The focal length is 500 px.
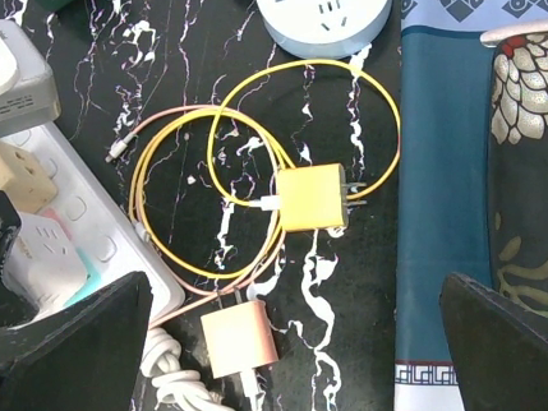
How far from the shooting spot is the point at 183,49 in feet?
1.37

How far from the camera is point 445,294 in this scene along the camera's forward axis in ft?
0.46

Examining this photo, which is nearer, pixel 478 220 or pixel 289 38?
pixel 478 220

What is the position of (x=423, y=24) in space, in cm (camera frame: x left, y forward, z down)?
(-10.6, 35.2, -12.8)

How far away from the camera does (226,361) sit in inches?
12.70

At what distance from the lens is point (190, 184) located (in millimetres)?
388

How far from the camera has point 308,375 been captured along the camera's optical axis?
0.33m

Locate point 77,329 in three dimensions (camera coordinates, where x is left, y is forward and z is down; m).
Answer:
(0.040, 0.102, 0.025)

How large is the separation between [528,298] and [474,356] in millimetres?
203

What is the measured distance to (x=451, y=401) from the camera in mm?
299

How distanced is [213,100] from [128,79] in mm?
81

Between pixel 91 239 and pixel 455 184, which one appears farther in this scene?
pixel 91 239

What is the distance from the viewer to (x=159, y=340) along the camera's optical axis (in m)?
0.32

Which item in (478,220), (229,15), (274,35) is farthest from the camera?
(229,15)

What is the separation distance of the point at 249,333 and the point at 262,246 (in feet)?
0.22

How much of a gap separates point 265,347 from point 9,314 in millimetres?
149

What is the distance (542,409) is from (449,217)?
251 millimetres

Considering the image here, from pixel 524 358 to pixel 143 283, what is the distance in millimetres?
103

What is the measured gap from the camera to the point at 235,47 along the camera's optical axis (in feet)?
1.33

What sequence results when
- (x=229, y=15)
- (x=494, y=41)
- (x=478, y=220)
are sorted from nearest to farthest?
(x=478, y=220) < (x=494, y=41) < (x=229, y=15)

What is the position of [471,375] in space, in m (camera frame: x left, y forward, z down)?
(-0.048, 0.118, 0.042)

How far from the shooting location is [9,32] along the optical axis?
204 millimetres

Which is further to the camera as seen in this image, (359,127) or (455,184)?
(359,127)
